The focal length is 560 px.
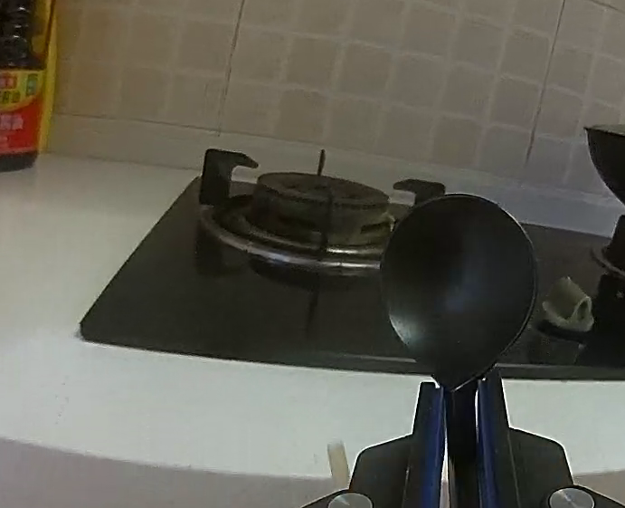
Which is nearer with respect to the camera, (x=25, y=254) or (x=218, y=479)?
(x=218, y=479)

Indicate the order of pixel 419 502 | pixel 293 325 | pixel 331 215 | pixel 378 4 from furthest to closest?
pixel 378 4 > pixel 331 215 > pixel 293 325 > pixel 419 502

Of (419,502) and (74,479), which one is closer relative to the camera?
(419,502)

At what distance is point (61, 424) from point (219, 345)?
104mm

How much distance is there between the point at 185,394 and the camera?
0.830 feet

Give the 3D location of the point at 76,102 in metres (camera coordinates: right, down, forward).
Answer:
(-0.349, -0.208, 0.730)

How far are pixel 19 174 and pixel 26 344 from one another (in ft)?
1.38

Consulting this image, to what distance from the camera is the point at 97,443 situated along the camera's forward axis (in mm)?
209

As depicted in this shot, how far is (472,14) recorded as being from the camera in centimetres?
71.1

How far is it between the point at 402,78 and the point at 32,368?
0.63 meters

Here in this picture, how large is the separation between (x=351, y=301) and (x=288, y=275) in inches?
2.18

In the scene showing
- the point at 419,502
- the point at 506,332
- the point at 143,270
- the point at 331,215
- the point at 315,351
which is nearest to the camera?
the point at 419,502

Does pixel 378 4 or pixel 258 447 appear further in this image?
pixel 378 4

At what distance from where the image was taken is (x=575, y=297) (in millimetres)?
349

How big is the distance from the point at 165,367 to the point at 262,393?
0.05 m

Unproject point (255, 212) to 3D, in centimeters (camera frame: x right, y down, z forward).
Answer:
(-5.1, -3.6, 48.8)

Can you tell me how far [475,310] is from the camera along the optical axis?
121 millimetres

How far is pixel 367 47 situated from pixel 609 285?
451 mm

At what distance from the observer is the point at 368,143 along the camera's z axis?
76.7 centimetres

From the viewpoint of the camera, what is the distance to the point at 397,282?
0.412ft

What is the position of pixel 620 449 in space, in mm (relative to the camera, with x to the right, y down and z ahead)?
(151, 101, 238)

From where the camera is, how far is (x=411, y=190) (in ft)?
1.69

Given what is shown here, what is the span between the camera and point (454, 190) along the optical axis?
2.598ft
